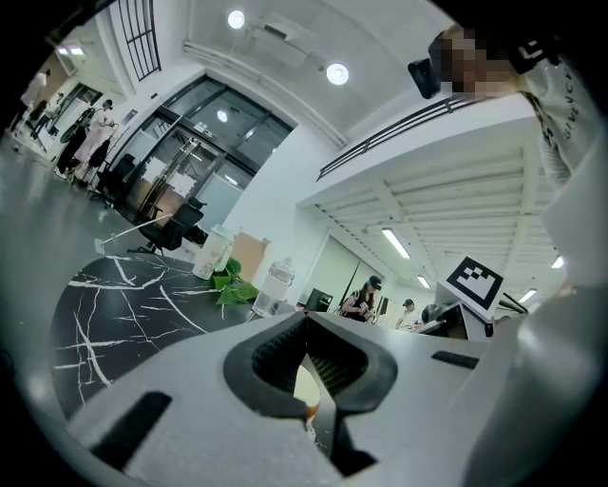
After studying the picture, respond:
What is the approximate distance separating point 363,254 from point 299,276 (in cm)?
236.0

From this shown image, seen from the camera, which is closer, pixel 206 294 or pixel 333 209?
pixel 206 294

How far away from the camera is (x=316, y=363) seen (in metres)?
0.084

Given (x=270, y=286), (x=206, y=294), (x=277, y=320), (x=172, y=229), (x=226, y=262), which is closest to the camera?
(x=277, y=320)

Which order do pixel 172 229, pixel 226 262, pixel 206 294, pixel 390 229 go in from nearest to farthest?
pixel 206 294
pixel 226 262
pixel 172 229
pixel 390 229

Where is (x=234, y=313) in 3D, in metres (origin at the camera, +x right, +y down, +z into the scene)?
(-0.179, 0.182, 0.325)

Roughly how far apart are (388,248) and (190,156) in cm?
573.3

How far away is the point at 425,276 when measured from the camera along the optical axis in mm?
3795

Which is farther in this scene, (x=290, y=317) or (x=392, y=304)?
(x=392, y=304)

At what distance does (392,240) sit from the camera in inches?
103.13

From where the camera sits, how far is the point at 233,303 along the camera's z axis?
0.379m

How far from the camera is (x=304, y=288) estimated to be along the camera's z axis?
3629 mm

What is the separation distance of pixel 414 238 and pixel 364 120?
3.290 m

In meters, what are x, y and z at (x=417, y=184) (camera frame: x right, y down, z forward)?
(1.638, -0.847, 1.674)

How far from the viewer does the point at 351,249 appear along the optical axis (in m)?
4.343

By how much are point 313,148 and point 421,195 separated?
3129mm

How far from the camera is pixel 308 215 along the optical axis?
143.14 inches

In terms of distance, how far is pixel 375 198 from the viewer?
7.917ft

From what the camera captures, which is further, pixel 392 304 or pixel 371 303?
pixel 392 304

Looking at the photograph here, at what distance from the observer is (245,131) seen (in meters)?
3.142

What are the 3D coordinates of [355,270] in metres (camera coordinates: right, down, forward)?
(1.694, 0.920, 4.508)

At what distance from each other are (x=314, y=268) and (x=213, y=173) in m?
3.522

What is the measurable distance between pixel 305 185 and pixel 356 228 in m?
1.803
